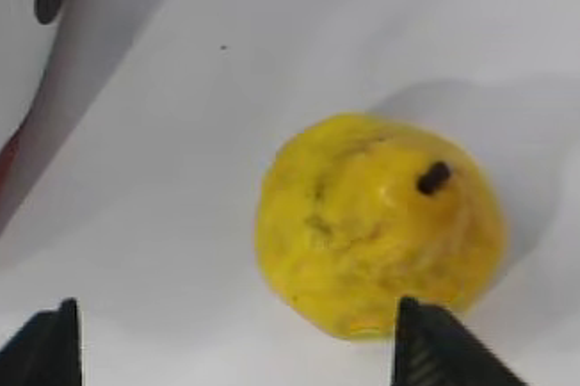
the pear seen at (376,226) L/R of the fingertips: right
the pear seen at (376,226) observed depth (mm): 224
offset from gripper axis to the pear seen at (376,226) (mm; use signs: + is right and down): (39, 31)
